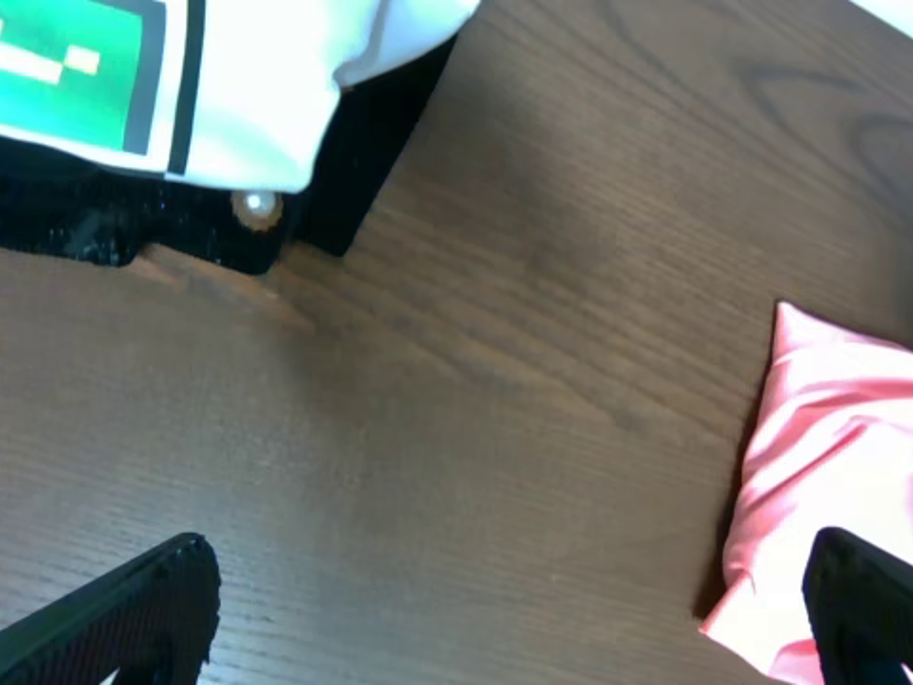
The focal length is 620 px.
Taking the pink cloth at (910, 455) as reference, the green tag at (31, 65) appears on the left side in the photo.
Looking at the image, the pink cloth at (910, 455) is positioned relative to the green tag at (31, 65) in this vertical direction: down.
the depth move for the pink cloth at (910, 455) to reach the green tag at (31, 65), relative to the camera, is closer
